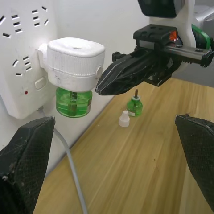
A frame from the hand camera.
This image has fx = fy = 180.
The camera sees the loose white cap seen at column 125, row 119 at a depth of 46.4 cm.
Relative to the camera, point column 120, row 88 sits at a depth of 16.8 cm.
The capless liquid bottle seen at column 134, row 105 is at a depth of 49.2 cm.
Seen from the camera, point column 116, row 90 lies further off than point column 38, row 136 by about 9.0 cm.
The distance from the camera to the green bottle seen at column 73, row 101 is 20.1 cm.
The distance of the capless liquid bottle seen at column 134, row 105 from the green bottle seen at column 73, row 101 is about 31.3 cm.
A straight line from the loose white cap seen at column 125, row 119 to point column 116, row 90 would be 30.5 cm long.
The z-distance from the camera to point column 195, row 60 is 17.4 cm.
